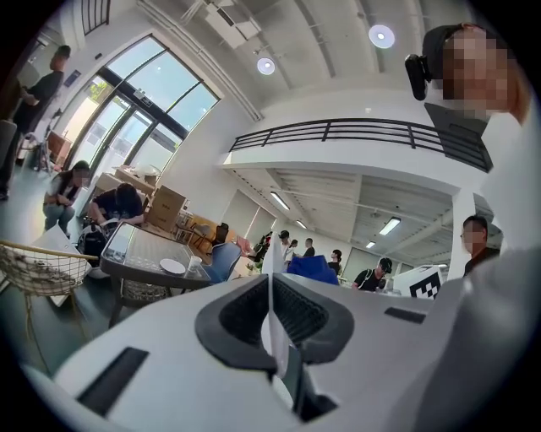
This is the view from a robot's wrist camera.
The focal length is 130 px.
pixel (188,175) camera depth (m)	3.36
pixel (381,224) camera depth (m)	2.97
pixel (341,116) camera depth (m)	2.25
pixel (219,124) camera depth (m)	3.56
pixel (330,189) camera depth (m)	2.83
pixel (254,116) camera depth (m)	4.08
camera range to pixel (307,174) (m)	2.73
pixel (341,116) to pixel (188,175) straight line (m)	4.33
